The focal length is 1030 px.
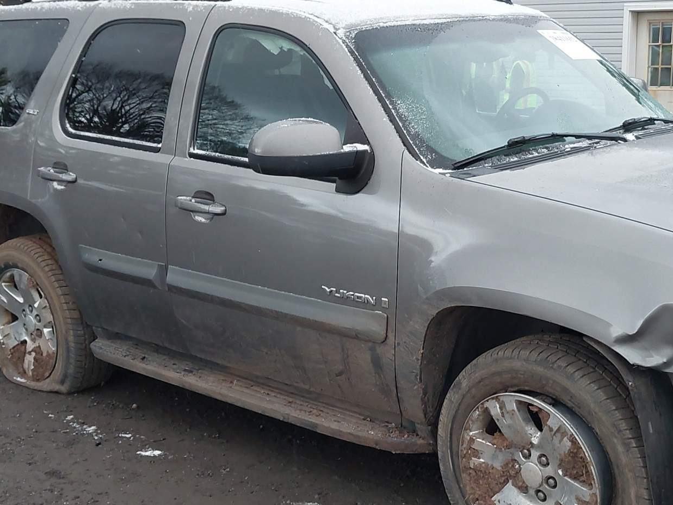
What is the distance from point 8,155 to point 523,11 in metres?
2.59

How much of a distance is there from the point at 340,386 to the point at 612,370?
1.15 metres

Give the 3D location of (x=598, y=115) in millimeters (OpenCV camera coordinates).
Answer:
(1073, -563, 4148)

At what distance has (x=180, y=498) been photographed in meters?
4.18

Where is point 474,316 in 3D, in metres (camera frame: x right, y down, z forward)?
(0.48, 0.22, 3.54)

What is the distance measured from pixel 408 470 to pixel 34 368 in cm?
220

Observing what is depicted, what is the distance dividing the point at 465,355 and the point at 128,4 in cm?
240

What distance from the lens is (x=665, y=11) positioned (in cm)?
1500

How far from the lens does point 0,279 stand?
18.3ft

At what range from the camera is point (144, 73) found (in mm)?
4672

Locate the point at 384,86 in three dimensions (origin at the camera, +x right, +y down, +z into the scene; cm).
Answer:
(18, -61, 380)

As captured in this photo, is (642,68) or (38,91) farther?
(642,68)

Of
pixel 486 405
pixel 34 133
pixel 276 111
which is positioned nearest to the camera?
pixel 486 405

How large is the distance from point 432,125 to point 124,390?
2.58 metres

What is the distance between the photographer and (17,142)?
522cm

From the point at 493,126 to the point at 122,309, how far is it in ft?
6.42

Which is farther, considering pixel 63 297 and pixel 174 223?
pixel 63 297

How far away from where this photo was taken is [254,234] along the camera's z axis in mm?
4024

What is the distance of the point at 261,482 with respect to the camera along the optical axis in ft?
14.1

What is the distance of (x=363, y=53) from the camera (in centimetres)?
389

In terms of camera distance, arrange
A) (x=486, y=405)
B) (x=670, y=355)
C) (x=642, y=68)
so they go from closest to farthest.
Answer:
(x=670, y=355)
(x=486, y=405)
(x=642, y=68)

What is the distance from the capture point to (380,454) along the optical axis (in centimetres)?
457

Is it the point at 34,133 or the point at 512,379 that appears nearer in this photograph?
the point at 512,379
